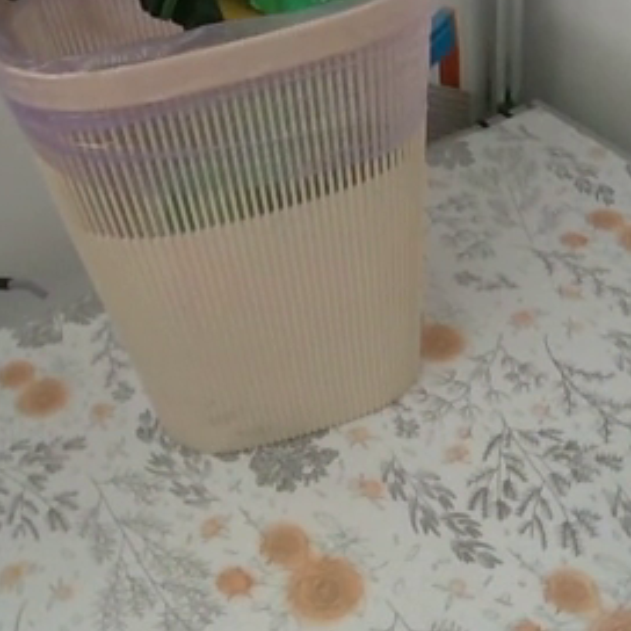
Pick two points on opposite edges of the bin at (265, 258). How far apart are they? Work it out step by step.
True size ≈ 21.2 cm
Edge pixels: (58, 214), (425, 124)
Apparent size = √((425 - 58)² + (214 - 124)²) = 378 px
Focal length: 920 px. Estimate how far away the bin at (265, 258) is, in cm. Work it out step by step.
Depth = focal length × true size / apparent size = 920 × 21.2 / 378 = 51.6 cm
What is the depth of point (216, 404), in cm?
59.9
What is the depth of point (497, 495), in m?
0.581
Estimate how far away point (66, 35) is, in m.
0.598
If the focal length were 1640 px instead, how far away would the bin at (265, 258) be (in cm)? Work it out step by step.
Depth = focal length × true size / apparent size = 1640 × 21.2 / 378 = 92.0 cm
